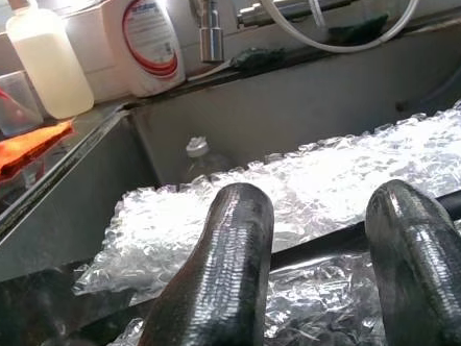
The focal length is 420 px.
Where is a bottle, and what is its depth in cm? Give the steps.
Location: (142, 36)
Edges: (104, 29), (164, 7)
Apparent size = sqrt((164 - 104)**2 + (29 - 7)**2) = 64 px
Actual size ~ 8.2 cm
Distance from the camera = focal length * actual size / apparent size = 420 * 8.2 / 64 = 53.8 cm
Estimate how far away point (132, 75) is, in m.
0.56
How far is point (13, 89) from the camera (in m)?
0.55
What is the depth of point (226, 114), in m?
0.59
